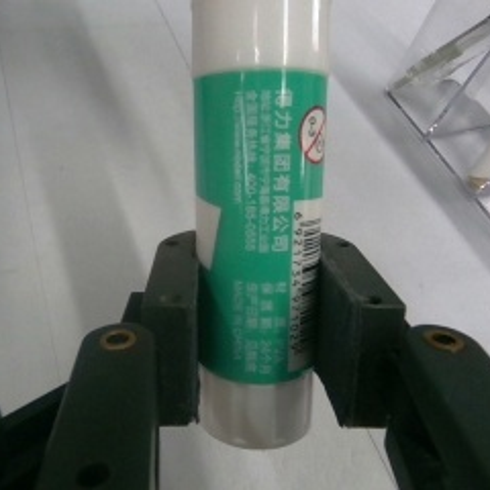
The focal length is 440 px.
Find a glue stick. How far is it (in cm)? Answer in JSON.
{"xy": [260, 37], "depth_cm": 7.3}
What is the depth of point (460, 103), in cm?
21.1
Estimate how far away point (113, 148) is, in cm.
19.6
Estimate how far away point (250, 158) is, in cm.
7.7
